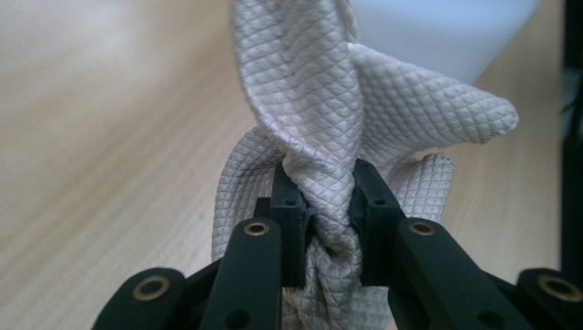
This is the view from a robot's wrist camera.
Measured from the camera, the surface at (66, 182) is 0.15 meters away.
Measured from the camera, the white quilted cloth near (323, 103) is 0.08 meters away.
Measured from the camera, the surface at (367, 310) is 0.09 meters away.
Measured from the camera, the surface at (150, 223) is 0.15 meters away.
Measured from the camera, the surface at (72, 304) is 0.13 meters away.
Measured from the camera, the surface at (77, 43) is 0.20 meters away.
